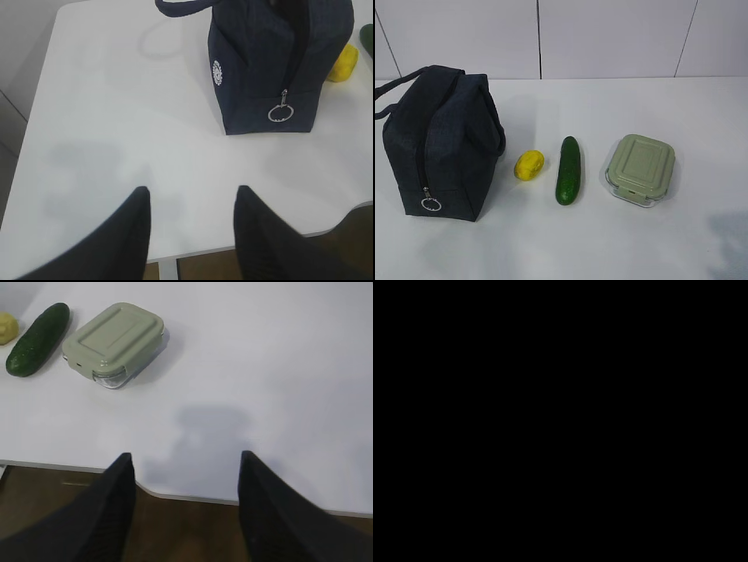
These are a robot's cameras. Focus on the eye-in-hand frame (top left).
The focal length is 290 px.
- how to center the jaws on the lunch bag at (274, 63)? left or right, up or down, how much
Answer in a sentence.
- To line the gripper up with the lunch bag at (274, 63), it should move 88 mm to the right and 32 mm up.
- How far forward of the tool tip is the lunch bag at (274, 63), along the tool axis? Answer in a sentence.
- In the pointing direction, the distance still to close between the jaws and the lunch bag at (274, 63) is 211 mm.
